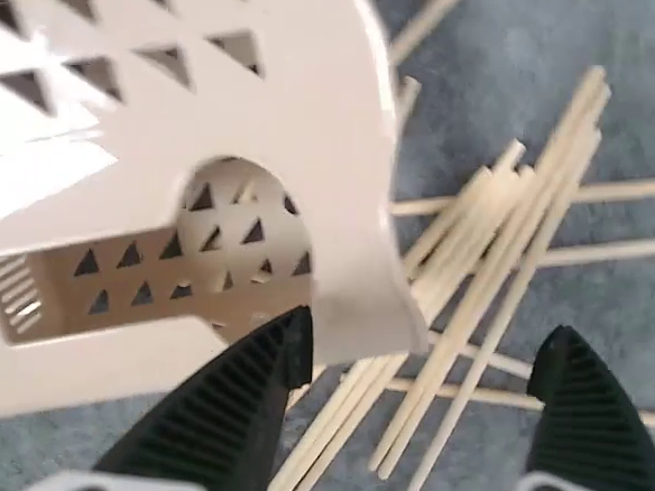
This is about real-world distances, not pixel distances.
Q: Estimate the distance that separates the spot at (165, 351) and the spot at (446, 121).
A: 12.9 cm
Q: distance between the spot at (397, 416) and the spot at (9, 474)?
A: Looks like 17.6 cm.
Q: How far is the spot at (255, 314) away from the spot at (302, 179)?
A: About 9.9 cm, straight-line.
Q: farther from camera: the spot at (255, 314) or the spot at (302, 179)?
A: The spot at (255, 314) is the more distant one.
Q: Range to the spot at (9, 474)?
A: The spot at (9, 474) sits about 23.1 cm away.
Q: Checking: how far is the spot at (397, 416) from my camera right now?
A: Its depth is about 23.0 cm.
